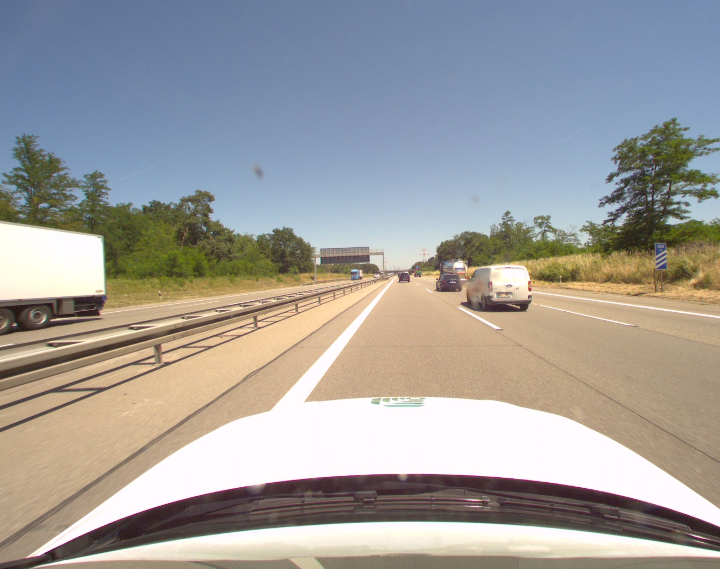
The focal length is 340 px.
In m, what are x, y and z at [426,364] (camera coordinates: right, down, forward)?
(1.15, 1.32, 5.61)

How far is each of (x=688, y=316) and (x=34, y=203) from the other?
54.8 meters

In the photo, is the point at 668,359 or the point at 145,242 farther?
the point at 145,242

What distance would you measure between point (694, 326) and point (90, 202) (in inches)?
2615

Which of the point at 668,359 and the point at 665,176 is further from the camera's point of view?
the point at 665,176

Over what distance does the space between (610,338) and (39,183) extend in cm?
5520

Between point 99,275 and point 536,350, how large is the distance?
1931 centimetres

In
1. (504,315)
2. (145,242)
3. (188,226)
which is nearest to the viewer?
(504,315)

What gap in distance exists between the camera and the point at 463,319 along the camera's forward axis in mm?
10906

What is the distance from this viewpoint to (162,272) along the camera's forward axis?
146 feet

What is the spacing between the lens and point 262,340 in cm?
834

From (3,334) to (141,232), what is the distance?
38525 mm

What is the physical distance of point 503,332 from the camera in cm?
815

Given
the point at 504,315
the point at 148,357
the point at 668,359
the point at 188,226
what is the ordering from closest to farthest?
1. the point at 668,359
2. the point at 148,357
3. the point at 504,315
4. the point at 188,226

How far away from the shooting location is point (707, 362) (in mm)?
4942

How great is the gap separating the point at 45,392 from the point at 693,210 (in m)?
45.5

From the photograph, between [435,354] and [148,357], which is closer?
[435,354]

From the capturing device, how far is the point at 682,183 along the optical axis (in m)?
29.7

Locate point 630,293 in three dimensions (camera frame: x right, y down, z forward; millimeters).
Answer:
(16549, 587, 18853)

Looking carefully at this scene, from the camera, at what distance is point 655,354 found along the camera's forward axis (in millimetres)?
5570

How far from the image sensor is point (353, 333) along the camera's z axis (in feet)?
29.0

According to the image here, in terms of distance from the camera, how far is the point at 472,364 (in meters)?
5.52

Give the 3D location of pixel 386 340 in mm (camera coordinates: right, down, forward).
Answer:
(652, 1266, 7716)
